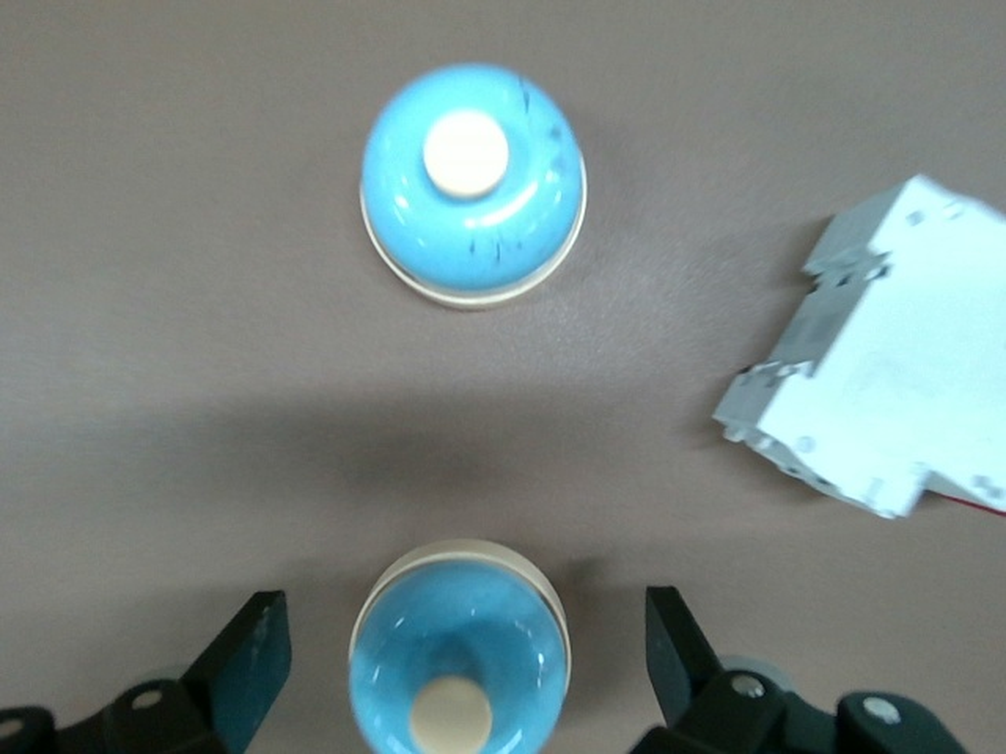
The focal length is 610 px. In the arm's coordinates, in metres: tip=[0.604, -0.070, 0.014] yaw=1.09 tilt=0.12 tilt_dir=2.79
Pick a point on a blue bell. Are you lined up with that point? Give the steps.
Blue bell: pixel (458, 660)
Where the gripper would land: (466, 600)
Error right in the picture ~ -0.002 m
Error up in the picture ~ -0.010 m
Picture right, in the arm's axes = (cos(yaw), sin(yaw)) = (cos(1.09), sin(1.09)) = (0.462, 0.887)
Picture up, in the arm's axes = (-sin(yaw), cos(yaw)) = (-0.887, 0.462)
Move = error right * picture right + error up * picture up = -0.002 * (0.462, 0.887) + (-0.010) * (-0.887, 0.462) = (0.008, -0.006) m
Target = tip + move = (0.604, -0.070) + (0.008, -0.006) = (0.612, -0.076) m
Length of the move = sqrt(0.008**2 + (-0.006)**2) = 0.010 m
Lined up (within 0.02 m)? 0.010 < 0.02, so yes
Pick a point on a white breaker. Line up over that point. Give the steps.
White breaker: pixel (879, 371)
Where the gripper would land: (466, 600)
Error right in the picture ~ 0.103 m
Error up in the picture ~ 0.060 m
Picture right, in the arm's axes = (cos(yaw), sin(yaw)) = (cos(1.09), sin(1.09)) = (0.462, 0.887)
Picture up, in the arm's axes = (-sin(yaw), cos(yaw)) = (-0.887, 0.462)
Move = error right * picture right + error up * picture up = 0.103 * (0.462, 0.887) + 0.060 * (-0.887, 0.462) = (-0.006, 0.119) m
Target = tip + move = (0.604, -0.070) + (-0.006, 0.119) = (0.598, 0.049) m
Length of the move = sqrt((-0.006)**2 + 0.119**2) = 0.119 m
Lined up before moving (within 0.02 m)? 0.119 >= 0.02, so no
